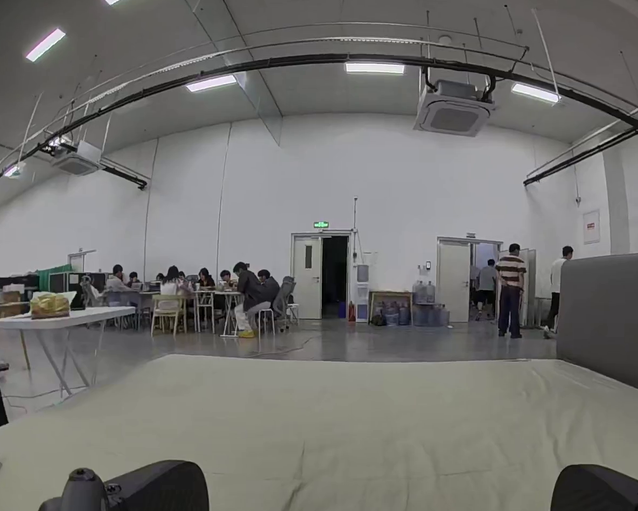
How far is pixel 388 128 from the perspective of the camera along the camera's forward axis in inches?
299.05

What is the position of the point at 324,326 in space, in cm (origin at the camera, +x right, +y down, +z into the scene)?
(9.8, 150.6, 645.0)

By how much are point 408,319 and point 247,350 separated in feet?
12.636

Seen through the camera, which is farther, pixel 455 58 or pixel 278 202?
pixel 278 202

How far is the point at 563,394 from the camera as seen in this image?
26.67 inches

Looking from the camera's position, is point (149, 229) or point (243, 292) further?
point (149, 229)

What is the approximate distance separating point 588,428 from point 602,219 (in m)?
8.382

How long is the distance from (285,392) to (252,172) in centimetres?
772.3

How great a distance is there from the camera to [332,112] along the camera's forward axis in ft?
25.526

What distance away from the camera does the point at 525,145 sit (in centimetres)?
705.3

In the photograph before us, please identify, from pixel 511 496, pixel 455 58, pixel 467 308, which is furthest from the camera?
pixel 467 308

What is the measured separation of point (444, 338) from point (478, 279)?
3064 millimetres

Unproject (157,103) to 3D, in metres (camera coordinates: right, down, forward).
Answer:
(-4.182, -3.941, 6.706)

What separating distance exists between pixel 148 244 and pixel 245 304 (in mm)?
5063

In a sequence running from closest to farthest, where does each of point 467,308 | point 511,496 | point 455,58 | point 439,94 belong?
point 511,496
point 439,94
point 455,58
point 467,308

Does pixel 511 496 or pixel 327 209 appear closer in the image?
pixel 511 496

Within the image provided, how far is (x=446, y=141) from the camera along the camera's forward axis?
7.370 meters

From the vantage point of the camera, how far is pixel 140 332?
5.196 meters

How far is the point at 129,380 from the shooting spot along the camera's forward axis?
3.187ft

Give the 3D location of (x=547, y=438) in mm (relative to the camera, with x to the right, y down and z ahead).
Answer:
(495, 389, 451)

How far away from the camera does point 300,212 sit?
7.700 m

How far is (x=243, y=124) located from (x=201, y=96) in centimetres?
161.1

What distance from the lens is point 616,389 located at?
0.622m
